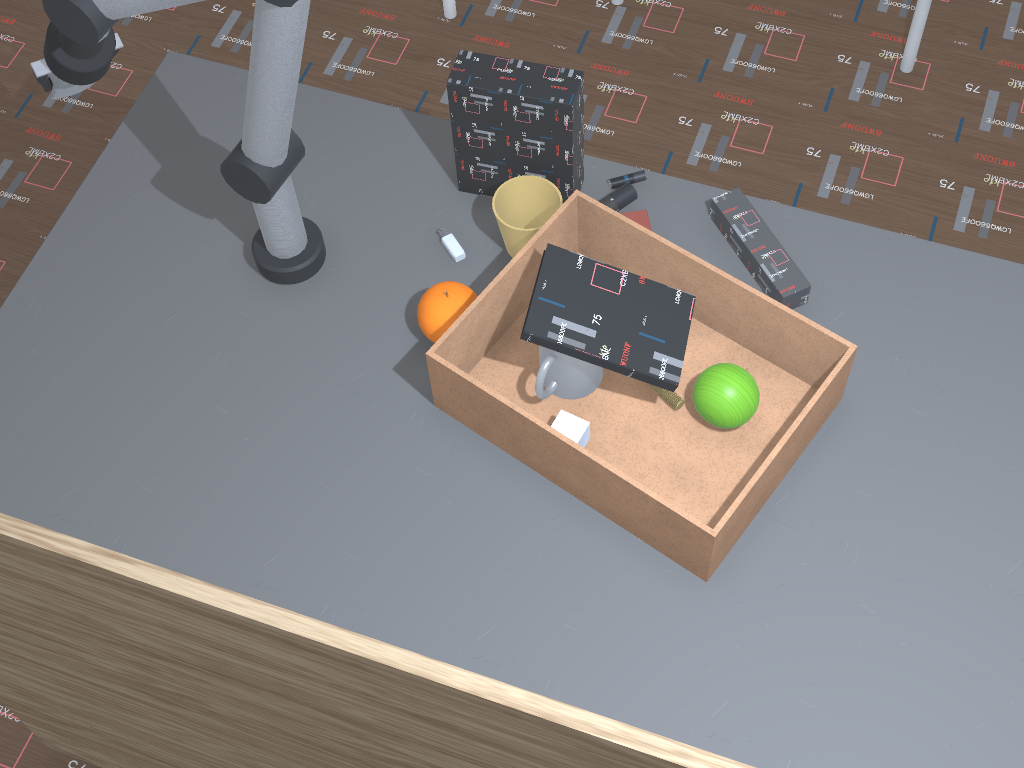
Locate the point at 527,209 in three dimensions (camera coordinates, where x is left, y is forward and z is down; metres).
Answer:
(-0.020, 1.886, -0.230)

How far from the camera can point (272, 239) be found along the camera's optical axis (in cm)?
182.5

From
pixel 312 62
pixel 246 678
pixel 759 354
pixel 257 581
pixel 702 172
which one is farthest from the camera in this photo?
pixel 312 62

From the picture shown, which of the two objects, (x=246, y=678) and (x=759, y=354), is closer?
(x=246, y=678)

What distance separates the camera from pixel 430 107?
310.0cm

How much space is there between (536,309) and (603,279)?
0.10 m

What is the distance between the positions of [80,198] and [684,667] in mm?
1043

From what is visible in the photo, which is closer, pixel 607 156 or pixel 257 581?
pixel 257 581

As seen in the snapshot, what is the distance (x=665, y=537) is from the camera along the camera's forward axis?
161.5 cm

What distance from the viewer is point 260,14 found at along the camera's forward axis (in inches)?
57.01

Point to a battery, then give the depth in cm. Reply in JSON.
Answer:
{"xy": [620, 197], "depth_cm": 189.9}

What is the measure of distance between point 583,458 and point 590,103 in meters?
1.64

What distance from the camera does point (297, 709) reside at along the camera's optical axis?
1592 millimetres

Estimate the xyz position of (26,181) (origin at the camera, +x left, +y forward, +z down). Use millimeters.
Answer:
(1031, 3038, -430)

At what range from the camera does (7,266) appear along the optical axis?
292.2 centimetres

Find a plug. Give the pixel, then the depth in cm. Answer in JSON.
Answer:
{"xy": [451, 245], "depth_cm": 188.4}

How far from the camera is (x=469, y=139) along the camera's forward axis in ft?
6.06

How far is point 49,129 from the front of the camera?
3.11 meters

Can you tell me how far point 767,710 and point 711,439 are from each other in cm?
33.8
